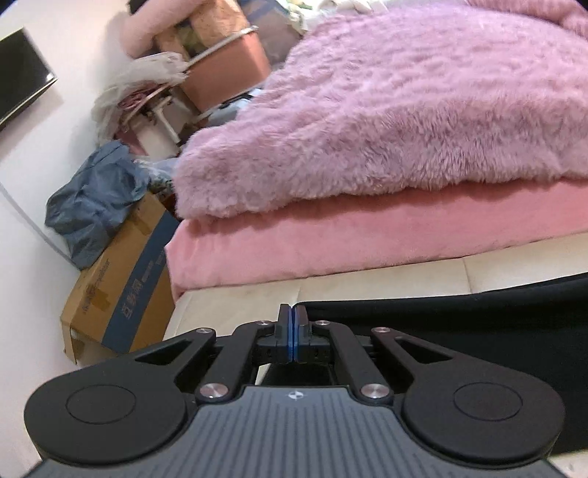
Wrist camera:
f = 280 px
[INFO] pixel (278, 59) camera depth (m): 1.569
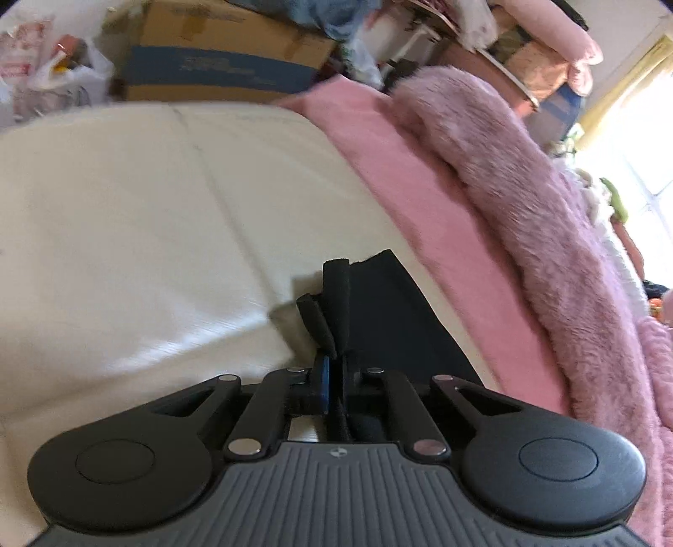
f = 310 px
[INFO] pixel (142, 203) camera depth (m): 0.183
